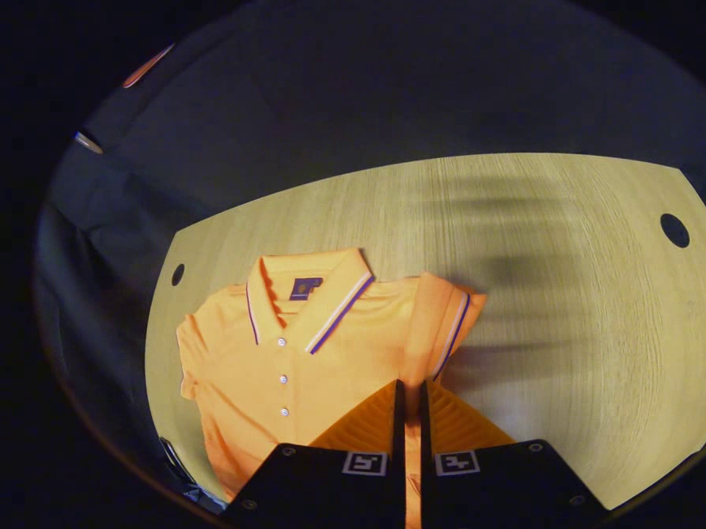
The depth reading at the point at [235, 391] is 25.9cm.
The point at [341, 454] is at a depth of 6.1cm.
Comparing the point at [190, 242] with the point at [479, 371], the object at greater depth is the point at [190, 242].
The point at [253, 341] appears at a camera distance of 27.8cm.
